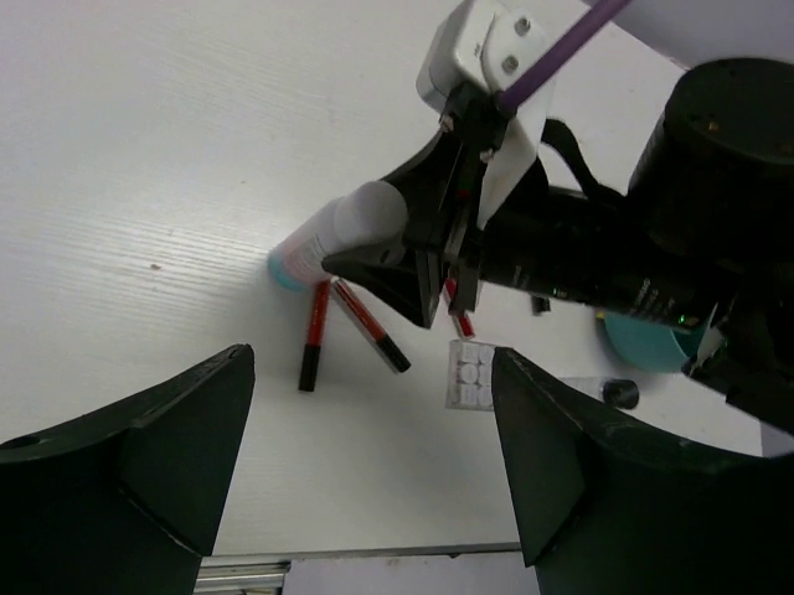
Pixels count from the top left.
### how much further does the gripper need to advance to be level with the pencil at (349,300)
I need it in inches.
7.6 inches

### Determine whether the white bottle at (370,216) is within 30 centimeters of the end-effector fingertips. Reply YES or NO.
YES

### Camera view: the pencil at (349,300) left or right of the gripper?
left

